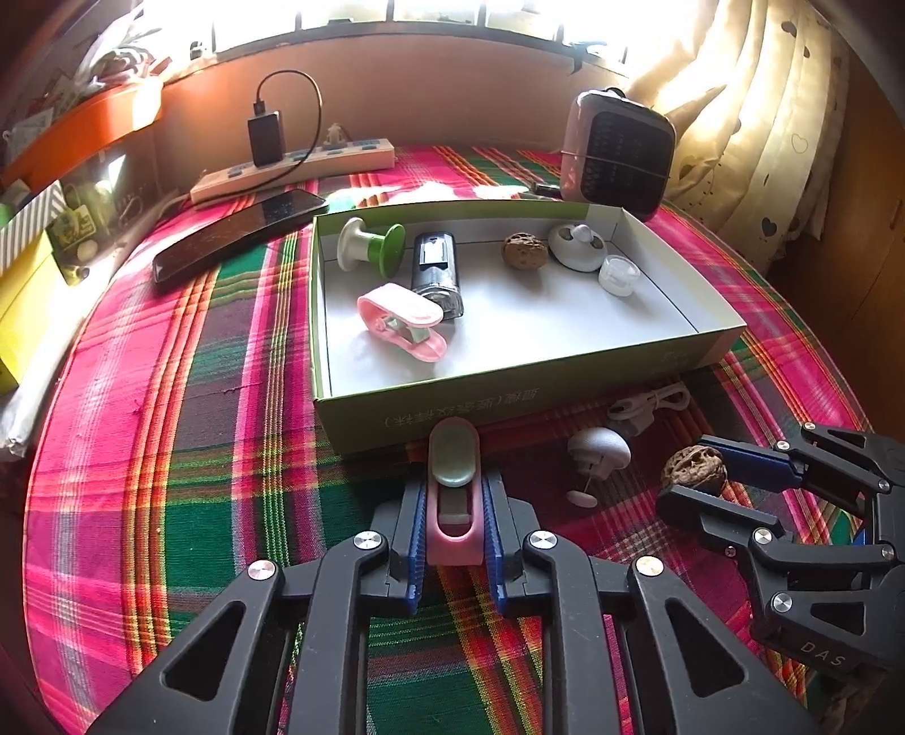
> Is the white power strip supposed to come closer to the camera or go farther from the camera to get to the box @ (538, 340)?
closer
> If the white power strip stays put, which way does the small heater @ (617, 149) go to reach it, right or left?
left
> Which vertical direction in the frame gets the white power strip over to the box @ (538, 340)?
down
> To put the pink clip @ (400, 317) where the box @ (538, 340) is, should it go right or left in the photo?
right
> Which is true of the small heater compared with the pink clip: it is farther from the camera, or it is closer to the camera?
farther
